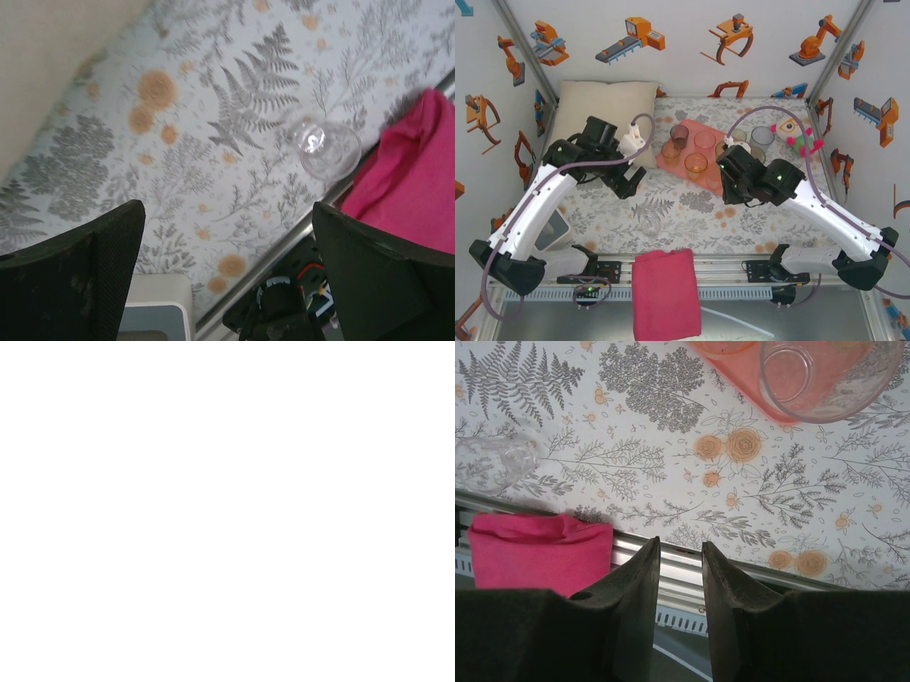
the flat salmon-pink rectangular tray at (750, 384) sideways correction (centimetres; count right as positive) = 7.3
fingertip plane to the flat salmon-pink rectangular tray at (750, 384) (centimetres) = 21.8
